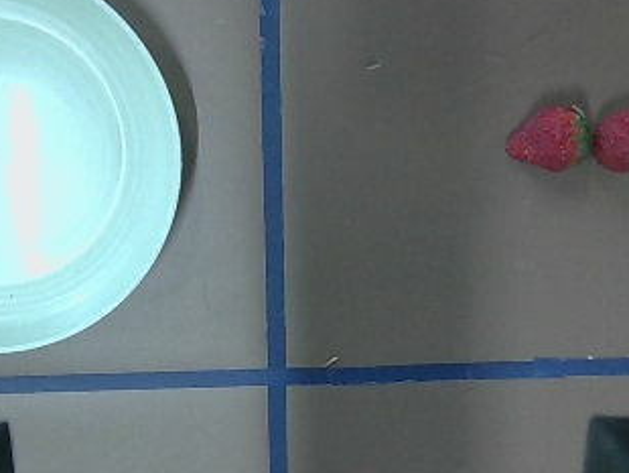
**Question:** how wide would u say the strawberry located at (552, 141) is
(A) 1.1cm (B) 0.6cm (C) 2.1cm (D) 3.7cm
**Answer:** (D)

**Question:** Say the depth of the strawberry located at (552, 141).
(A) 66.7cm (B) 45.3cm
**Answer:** (B)

